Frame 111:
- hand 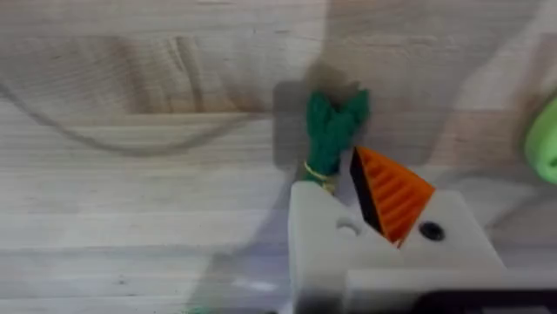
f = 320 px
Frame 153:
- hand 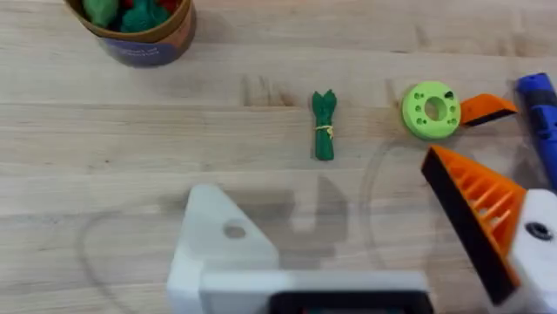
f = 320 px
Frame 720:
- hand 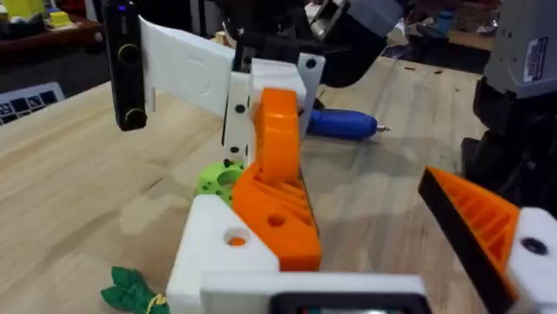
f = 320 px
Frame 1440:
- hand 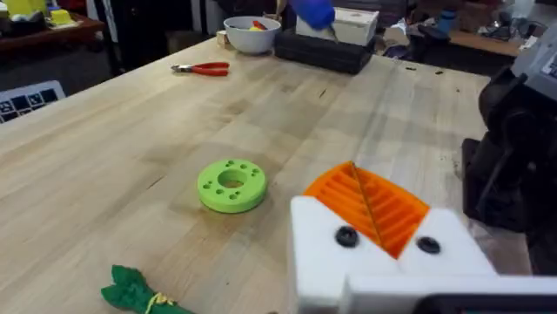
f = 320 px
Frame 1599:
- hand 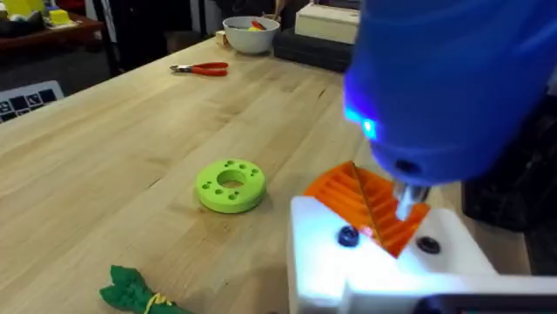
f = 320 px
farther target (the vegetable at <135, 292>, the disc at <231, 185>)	the disc
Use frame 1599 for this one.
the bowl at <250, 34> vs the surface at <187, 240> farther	the bowl at <250, 34>
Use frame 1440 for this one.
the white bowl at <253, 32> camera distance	79.9 centimetres
